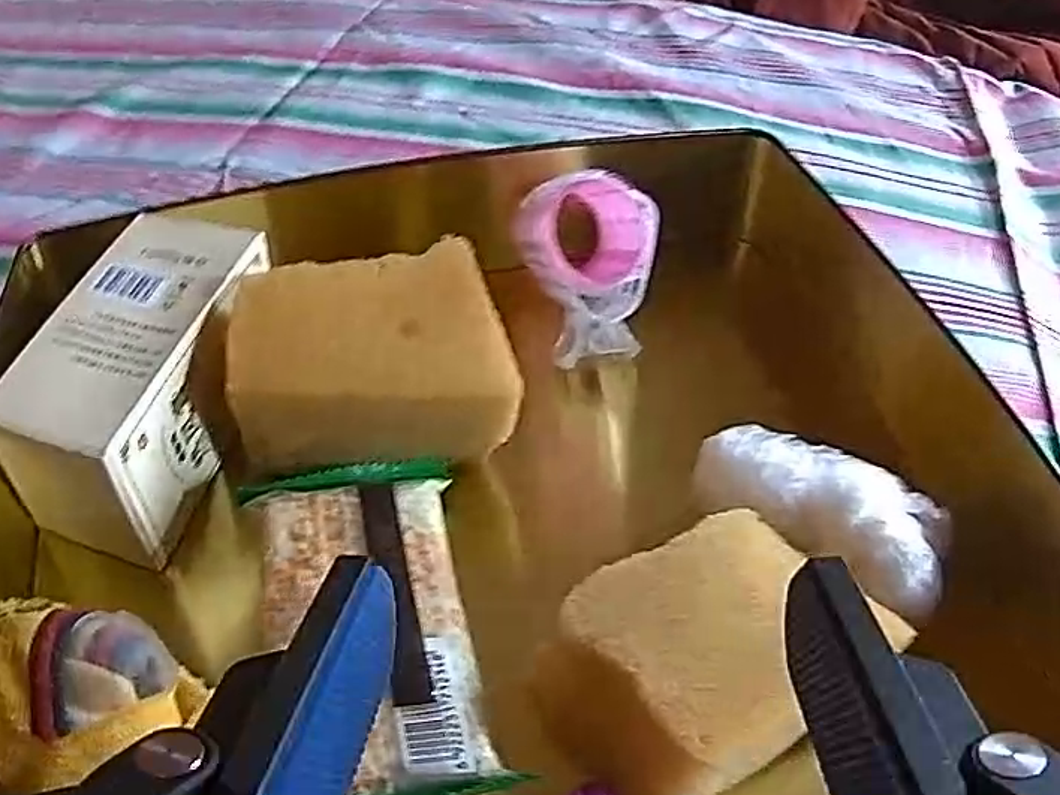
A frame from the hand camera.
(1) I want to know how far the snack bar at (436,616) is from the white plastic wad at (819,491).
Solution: 10.2cm
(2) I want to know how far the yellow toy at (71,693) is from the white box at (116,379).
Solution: 9.5cm
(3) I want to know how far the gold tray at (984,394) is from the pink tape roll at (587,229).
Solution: 12.6cm
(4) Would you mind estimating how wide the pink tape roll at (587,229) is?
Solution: 3.8cm
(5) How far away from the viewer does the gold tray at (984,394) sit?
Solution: 24.0cm
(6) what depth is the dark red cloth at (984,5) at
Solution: 62.5cm
